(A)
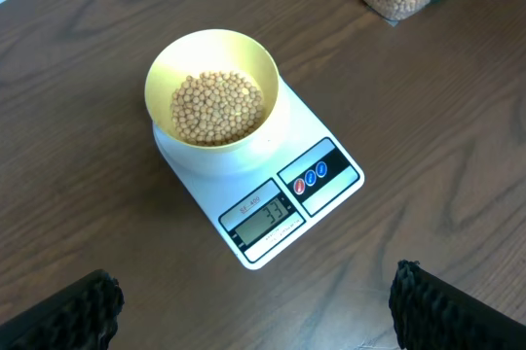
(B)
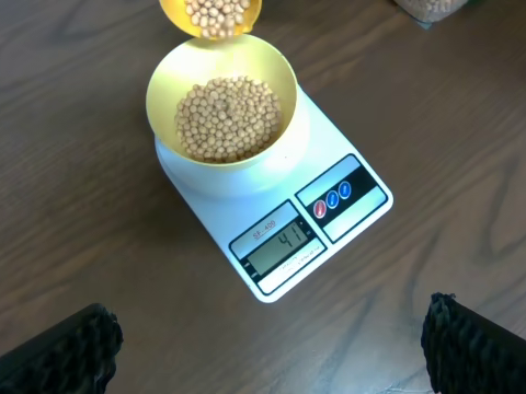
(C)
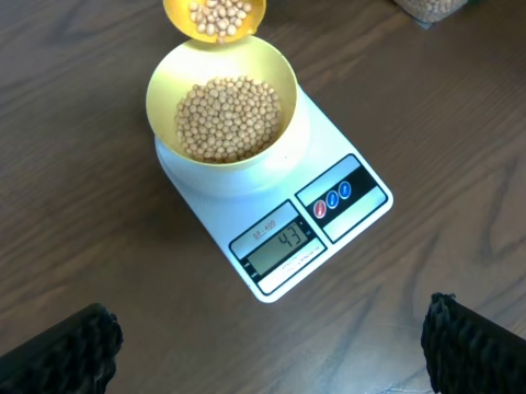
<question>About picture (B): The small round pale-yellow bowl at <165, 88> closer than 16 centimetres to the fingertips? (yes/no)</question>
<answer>No.</answer>
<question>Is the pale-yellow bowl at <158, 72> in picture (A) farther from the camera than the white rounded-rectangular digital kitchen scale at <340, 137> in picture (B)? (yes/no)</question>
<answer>No.</answer>
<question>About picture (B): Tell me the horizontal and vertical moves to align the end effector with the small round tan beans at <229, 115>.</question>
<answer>Left 3.6 centimetres, then up 0.0 centimetres.</answer>
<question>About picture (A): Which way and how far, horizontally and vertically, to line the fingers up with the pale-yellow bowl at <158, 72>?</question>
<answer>Left 8.9 centimetres, then up 3.0 centimetres.</answer>
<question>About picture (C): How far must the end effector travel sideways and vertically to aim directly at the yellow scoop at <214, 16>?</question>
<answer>Left 3.8 centimetres, then up 7.6 centimetres.</answer>
